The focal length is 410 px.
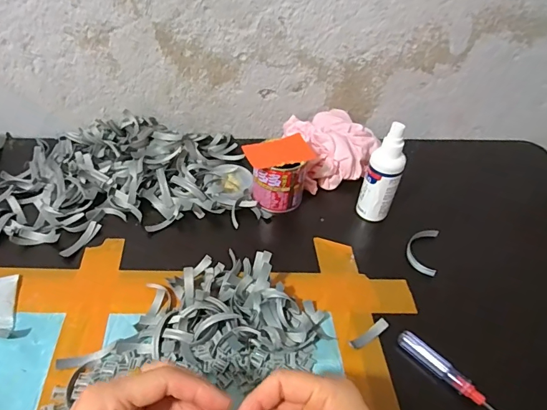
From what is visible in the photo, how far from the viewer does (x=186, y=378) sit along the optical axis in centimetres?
25.7

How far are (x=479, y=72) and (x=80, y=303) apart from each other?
1.982 feet

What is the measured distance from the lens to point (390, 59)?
1.911 feet

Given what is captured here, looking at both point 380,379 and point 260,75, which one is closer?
point 380,379

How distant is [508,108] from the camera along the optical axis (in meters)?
0.656

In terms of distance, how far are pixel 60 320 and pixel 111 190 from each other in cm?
17.8

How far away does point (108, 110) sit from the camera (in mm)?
594

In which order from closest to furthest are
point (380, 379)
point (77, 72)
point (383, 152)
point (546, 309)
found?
point (380, 379) < point (383, 152) < point (77, 72) < point (546, 309)

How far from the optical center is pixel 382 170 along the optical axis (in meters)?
0.478

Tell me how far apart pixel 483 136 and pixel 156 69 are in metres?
0.520

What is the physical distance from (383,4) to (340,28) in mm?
58

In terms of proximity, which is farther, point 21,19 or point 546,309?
point 546,309

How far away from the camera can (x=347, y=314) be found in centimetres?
42.3

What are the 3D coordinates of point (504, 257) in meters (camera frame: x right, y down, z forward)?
(0.382, 0.087, 0.711)

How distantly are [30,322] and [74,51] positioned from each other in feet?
1.159

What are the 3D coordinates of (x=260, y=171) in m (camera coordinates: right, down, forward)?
(-0.016, -0.040, 0.490)

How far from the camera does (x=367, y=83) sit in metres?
0.605

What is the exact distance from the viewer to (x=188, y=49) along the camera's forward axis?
546 mm

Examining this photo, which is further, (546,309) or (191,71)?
(546,309)

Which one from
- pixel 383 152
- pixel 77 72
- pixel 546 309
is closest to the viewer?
pixel 383 152

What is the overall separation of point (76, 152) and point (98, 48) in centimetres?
14.4

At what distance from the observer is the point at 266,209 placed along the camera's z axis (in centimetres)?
52.5

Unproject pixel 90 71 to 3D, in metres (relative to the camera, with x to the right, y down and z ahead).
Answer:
(-0.253, -0.184, 0.553)
